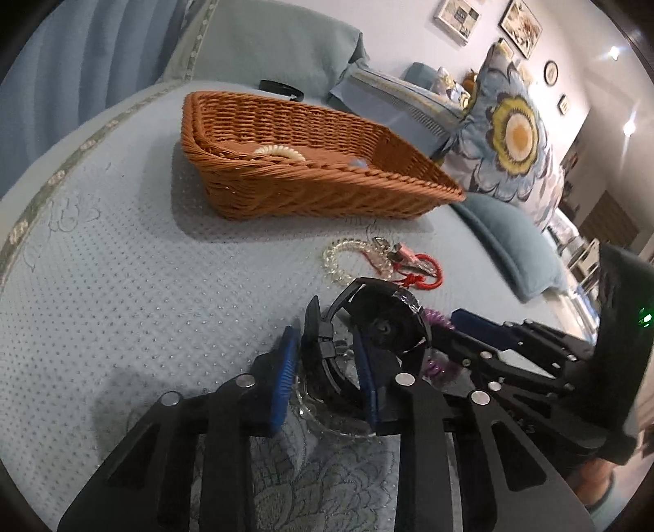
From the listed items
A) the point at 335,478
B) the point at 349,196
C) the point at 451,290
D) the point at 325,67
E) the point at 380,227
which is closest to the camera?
the point at 335,478

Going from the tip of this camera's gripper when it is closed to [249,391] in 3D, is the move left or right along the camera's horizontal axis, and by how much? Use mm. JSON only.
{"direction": "left", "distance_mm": 24}

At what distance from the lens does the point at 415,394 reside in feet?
0.222

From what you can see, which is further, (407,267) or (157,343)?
(407,267)

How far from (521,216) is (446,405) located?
1.717 ft

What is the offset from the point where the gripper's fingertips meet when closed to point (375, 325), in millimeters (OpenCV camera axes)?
(26, -5, 0)

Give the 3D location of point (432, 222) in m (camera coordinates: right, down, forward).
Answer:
(0.143, -0.065, 0.316)

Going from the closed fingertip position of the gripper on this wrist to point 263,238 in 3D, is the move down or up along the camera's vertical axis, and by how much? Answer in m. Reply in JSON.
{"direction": "up", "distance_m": 0.057}

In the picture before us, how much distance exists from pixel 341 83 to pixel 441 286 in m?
1.059

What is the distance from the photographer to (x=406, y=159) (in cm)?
30.7

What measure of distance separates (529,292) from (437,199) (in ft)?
0.889

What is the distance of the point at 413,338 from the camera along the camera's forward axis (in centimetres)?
12.4

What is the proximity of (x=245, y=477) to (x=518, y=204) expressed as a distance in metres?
0.663

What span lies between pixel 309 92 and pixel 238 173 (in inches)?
41.28

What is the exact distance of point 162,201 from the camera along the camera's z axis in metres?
0.160

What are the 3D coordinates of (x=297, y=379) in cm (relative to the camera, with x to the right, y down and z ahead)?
(-1.4, 5.2, 11.2)

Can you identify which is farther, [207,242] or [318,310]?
[207,242]

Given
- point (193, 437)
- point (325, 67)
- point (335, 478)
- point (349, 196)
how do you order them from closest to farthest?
point (193, 437), point (335, 478), point (349, 196), point (325, 67)

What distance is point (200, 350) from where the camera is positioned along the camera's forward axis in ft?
0.349

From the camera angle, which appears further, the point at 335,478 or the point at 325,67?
the point at 325,67

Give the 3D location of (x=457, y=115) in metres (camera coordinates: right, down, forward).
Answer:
(0.319, -0.376, 0.465)

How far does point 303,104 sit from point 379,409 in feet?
1.042

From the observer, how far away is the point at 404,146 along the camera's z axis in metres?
0.309

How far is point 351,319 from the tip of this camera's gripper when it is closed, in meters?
0.026

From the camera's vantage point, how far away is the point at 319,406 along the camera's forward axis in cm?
10.9

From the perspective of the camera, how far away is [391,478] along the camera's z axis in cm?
9.2

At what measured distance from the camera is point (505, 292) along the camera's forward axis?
0.305 m
